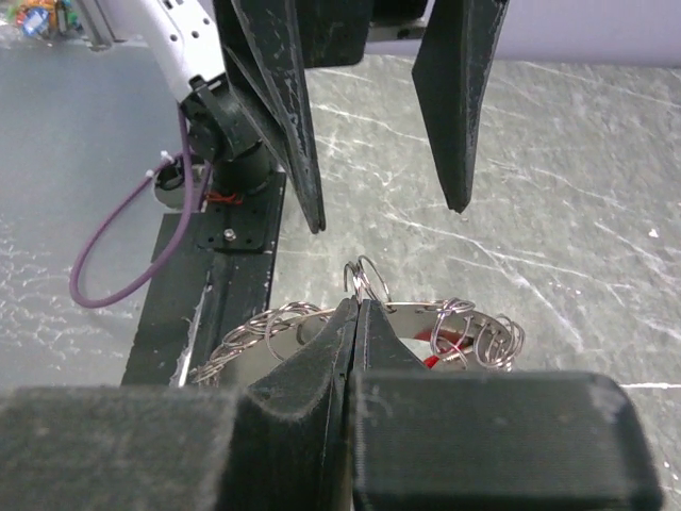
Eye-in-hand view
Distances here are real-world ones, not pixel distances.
distance from the spot at <668, 335> to the spot at <227, 48> = 19.1 in
distance from camera to the spot at <341, 227> = 20.5 in
the spot at <146, 158> vs the spot at <668, 335> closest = the spot at <668, 335>
closer to viewer the spot at <591, 55> vs the spot at <227, 48> = the spot at <227, 48>
the spot at <79, 106> camera distance = 24.9 in
distance from camera to the spot at <448, 73> = 6.7 in
